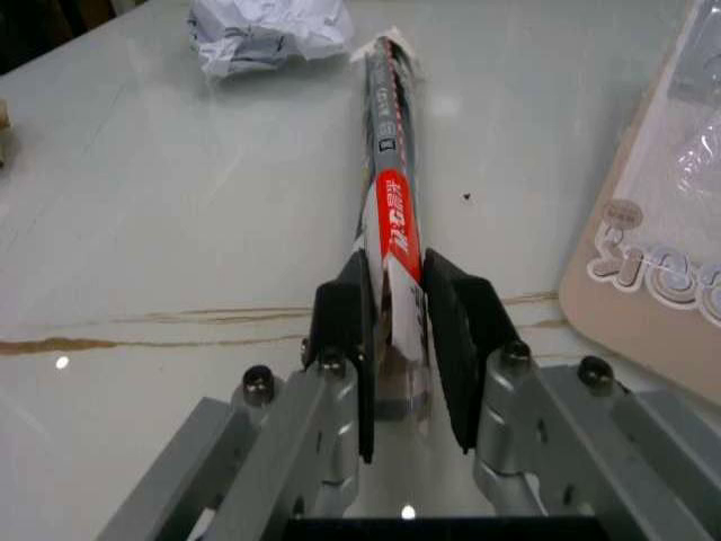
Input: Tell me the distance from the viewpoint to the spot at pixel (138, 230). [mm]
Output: 185
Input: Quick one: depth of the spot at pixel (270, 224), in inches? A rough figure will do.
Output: 7
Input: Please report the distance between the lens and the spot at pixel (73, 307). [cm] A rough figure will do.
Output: 16
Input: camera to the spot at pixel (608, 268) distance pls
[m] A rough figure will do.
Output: 0.14
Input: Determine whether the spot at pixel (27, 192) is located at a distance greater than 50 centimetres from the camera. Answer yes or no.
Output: No
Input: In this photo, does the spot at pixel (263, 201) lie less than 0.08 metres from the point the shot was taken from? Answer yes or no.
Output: No
